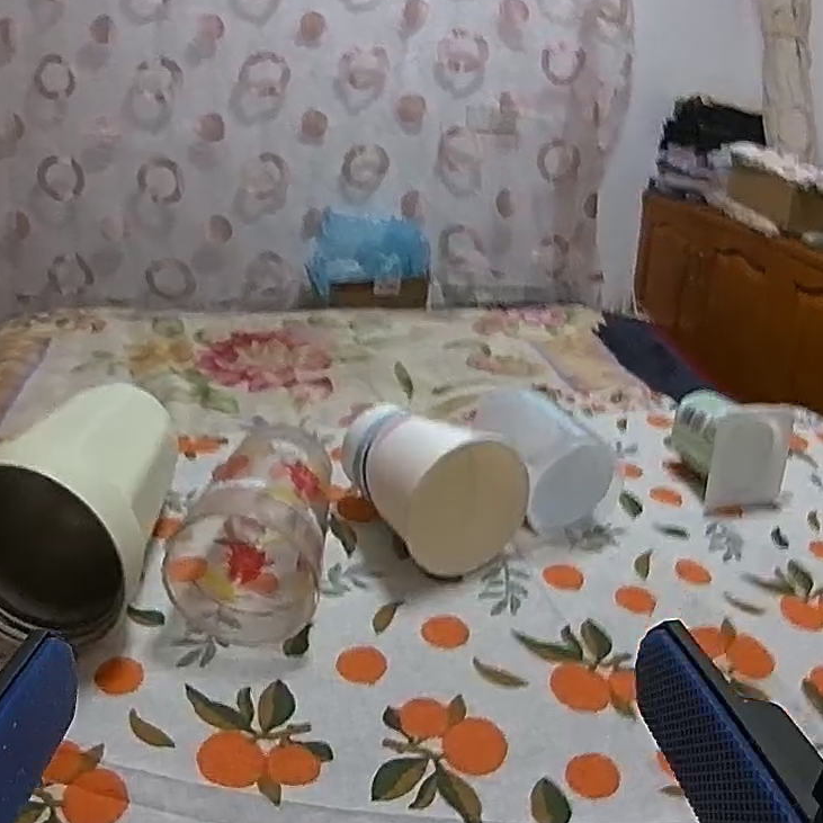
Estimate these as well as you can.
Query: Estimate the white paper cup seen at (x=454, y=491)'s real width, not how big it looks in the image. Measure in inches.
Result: About 2.4 inches.
